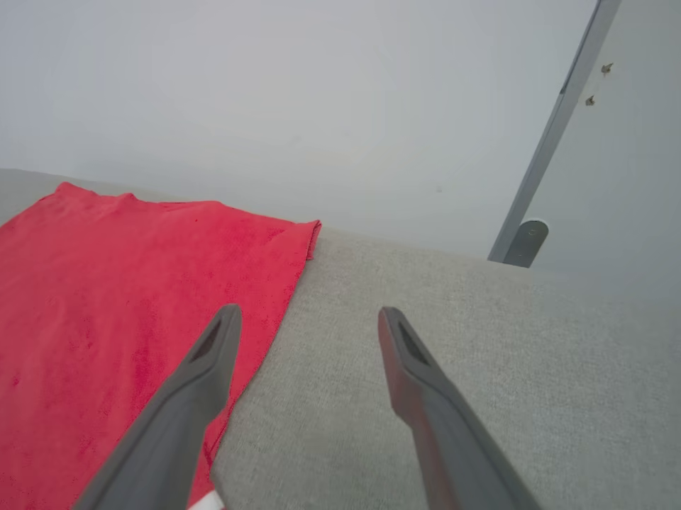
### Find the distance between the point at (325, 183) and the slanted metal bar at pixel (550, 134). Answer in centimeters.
29.7 centimeters.

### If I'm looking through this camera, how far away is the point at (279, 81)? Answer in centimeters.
44.8 centimeters.

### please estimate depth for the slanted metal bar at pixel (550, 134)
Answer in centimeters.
44.9 centimeters.

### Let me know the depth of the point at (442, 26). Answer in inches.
14.5 inches.

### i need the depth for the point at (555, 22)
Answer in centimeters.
34.6 centimeters.

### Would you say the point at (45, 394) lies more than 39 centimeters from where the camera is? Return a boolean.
False

